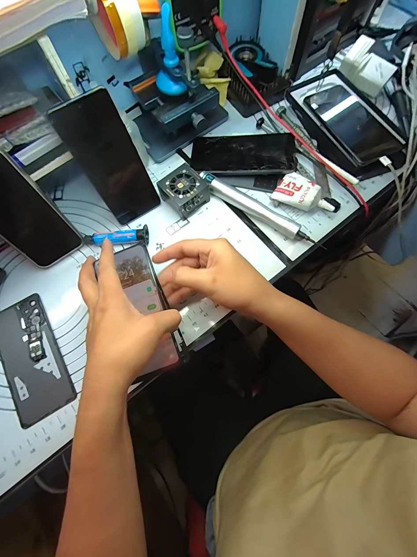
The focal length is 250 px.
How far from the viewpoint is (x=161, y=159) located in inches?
16.36

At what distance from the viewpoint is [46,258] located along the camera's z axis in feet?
1.497

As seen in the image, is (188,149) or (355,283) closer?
(188,149)

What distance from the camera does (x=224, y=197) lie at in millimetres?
376

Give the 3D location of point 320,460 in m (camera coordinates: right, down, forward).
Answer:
(0.133, 0.216, 0.293)

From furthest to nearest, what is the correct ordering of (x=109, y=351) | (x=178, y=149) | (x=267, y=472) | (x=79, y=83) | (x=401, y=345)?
(x=401, y=345) → (x=178, y=149) → (x=79, y=83) → (x=267, y=472) → (x=109, y=351)

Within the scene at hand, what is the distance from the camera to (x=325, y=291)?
1.092 metres

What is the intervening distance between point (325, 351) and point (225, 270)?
149 mm

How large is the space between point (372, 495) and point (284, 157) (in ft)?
1.356

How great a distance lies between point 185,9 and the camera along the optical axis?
12.90 inches

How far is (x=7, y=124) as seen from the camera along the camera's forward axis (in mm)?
272

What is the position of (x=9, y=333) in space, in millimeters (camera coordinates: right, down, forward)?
(-270, 75, 334)

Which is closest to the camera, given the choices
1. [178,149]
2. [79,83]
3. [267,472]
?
[267,472]

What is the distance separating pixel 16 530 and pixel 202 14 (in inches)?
32.78

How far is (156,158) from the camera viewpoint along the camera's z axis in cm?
41.5

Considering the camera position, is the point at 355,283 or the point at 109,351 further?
the point at 355,283

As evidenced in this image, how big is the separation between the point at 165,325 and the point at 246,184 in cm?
27.0

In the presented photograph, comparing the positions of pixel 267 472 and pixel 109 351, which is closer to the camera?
pixel 109 351

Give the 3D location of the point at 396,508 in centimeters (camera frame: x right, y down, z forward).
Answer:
(15.6, 19.1, 20.4)

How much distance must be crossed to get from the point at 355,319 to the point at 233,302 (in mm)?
1023

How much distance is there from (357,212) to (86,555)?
1.614 ft

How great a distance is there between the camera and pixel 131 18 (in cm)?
26.4

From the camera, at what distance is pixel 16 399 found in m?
0.307
